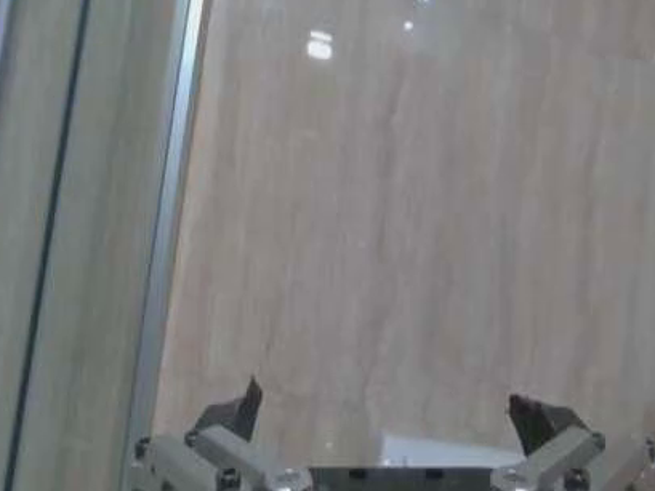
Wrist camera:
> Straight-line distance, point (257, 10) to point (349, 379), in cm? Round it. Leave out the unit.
53
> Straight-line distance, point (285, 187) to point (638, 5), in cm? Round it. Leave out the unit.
76
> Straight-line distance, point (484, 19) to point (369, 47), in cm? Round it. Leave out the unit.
23
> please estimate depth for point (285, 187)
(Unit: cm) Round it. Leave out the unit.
95
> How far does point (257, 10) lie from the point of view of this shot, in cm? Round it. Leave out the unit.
97
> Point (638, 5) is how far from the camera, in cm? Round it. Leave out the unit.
99
